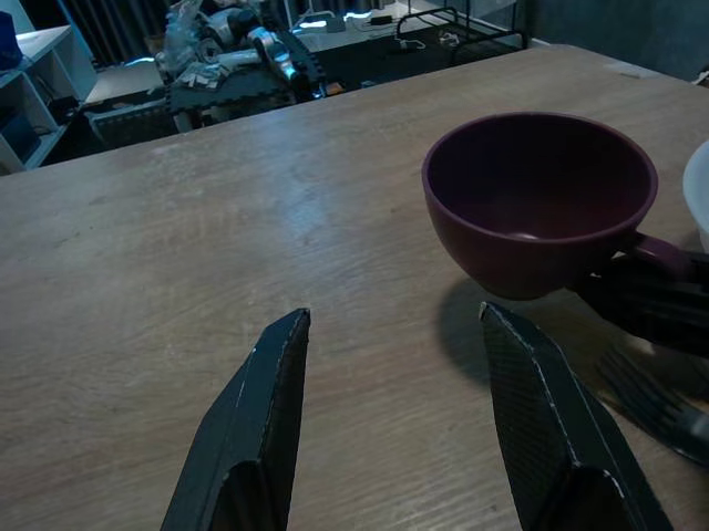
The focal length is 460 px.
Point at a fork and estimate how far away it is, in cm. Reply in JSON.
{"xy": [650, 398], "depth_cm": 18.4}
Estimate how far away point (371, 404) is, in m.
0.205
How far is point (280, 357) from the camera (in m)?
0.082
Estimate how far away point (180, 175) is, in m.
0.413
